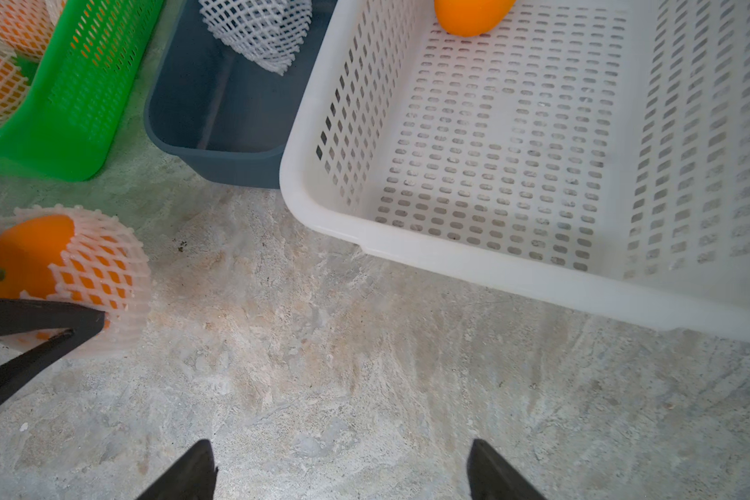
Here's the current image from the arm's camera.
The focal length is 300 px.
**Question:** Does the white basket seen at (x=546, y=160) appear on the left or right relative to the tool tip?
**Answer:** Right

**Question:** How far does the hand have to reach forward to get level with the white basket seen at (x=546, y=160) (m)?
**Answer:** 0.210 m

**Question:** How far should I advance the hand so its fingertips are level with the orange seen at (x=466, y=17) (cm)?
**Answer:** 28.1 cm

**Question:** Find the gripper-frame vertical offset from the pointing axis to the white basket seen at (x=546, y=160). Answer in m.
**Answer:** 0.060 m up

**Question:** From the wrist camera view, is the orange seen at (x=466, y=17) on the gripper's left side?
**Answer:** Nope

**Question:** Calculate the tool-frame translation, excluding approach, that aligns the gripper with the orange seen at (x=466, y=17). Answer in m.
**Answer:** 0.115 m right, then 0.166 m up

